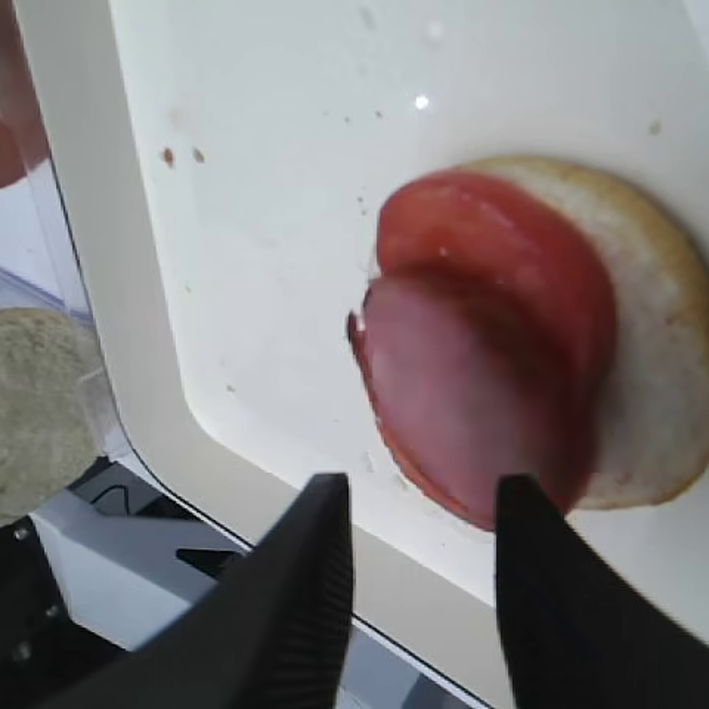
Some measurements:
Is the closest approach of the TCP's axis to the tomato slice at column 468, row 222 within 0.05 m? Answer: Yes
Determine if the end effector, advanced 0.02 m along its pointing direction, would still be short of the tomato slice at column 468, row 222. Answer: Yes
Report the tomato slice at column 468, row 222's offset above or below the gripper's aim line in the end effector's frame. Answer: 0.037 m up
